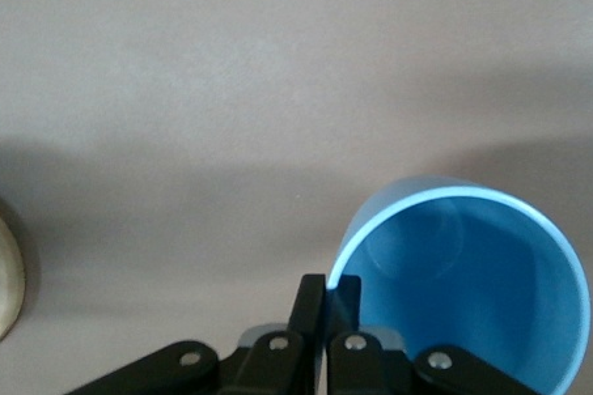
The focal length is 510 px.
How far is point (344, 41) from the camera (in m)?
0.328
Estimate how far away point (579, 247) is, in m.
0.332
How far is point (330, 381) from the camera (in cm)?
10.7
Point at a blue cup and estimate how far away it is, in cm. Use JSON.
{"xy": [460, 264], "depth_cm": 23.6}
